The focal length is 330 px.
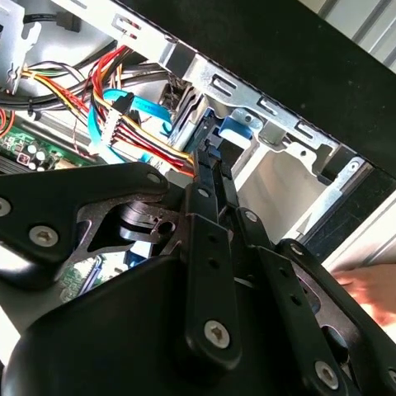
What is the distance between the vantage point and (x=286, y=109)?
0.493ft

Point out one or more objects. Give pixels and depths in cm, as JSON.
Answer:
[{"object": "carrier", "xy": [240, 128], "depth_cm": 16.2}]

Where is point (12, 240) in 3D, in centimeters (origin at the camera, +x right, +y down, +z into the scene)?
(-3.8, 0.9, 6.6)

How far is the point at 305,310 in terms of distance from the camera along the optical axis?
0.08 metres

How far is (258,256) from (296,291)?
0.02 m

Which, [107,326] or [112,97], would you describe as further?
[112,97]

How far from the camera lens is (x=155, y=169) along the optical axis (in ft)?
0.39

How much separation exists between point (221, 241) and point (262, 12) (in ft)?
0.30

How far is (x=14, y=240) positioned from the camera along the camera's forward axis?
0.07 metres

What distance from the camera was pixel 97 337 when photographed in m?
0.06

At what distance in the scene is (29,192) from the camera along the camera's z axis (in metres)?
0.08

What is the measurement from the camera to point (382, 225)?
1.299ft

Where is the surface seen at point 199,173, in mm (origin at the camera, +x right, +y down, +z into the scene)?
(0, -11, 143)

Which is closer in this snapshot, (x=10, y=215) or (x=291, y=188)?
(x=10, y=215)

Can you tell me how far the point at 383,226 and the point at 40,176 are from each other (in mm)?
410

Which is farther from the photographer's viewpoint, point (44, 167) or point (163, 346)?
point (44, 167)

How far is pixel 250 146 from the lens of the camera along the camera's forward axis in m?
0.18

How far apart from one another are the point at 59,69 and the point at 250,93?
19.8 centimetres
